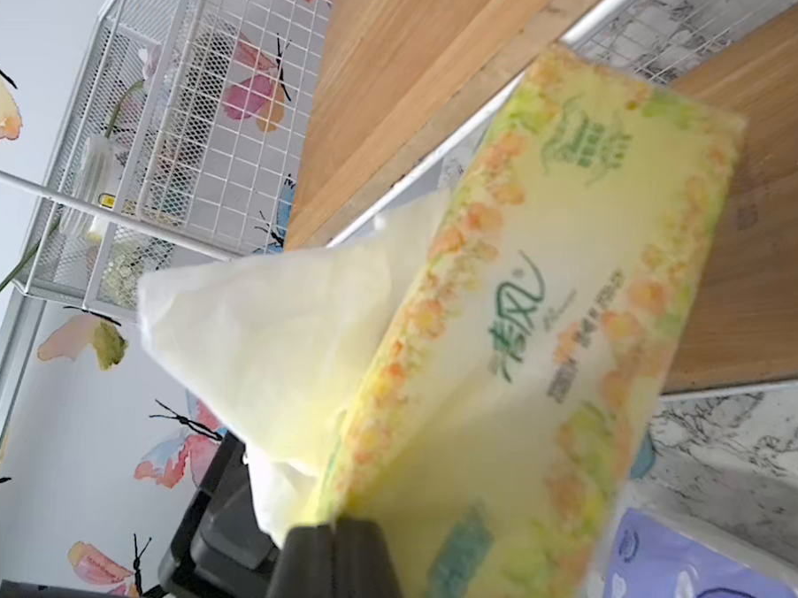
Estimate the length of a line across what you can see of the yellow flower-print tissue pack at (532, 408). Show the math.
Physical size ≈ 4.1 cm
Edge pixels: (379, 349), (636, 449)
Size in pixels = √((636 - 379)² + (449 - 349)²) = 276 px
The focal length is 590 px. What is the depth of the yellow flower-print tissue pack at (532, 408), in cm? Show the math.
Depth = focal length × physical size / size in pixels = 590 × 4.1 / 276 = 8.8 cm
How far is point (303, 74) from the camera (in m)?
0.724
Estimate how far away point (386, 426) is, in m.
0.092
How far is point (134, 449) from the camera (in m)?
0.642
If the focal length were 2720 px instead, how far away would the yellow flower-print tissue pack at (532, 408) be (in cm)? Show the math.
Depth = focal length × physical size / size in pixels = 2720 × 4.1 / 276 = 40.4 cm
